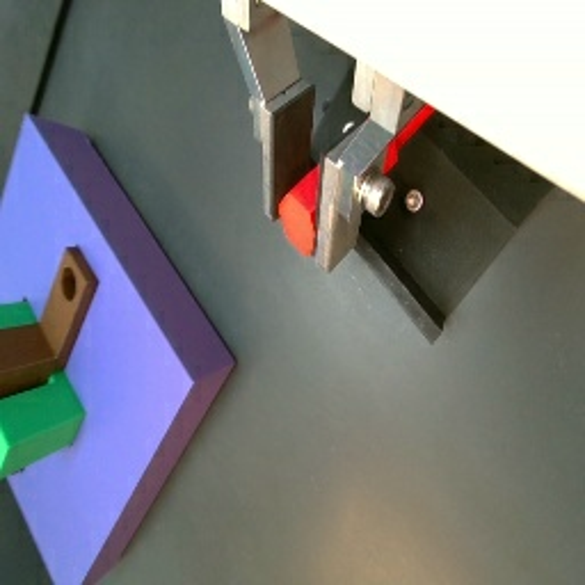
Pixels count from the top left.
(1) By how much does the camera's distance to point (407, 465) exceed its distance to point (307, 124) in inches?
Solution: about 3.2 inches
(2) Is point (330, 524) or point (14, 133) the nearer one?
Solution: point (330, 524)
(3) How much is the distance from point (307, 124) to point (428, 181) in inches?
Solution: about 3.7 inches
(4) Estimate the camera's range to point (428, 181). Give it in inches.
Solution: about 8.2 inches
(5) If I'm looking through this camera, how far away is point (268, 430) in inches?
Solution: about 10.8 inches
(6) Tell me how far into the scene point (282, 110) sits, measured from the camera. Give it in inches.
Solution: about 5.3 inches
